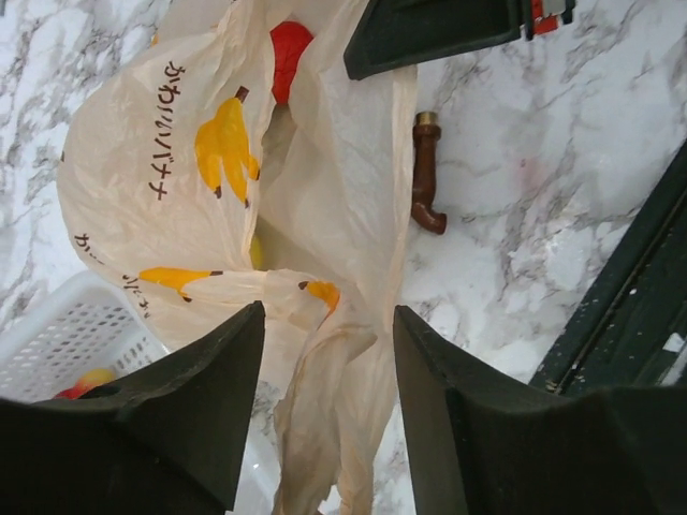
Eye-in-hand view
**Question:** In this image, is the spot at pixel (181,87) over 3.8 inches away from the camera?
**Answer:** Yes.

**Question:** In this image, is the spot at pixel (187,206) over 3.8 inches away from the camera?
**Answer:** Yes.

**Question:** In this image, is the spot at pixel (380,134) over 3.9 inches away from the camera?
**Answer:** Yes.

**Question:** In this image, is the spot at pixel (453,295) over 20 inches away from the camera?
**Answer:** No.

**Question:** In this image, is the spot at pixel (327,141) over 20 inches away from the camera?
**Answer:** No.

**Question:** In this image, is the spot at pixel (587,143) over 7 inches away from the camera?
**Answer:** Yes.

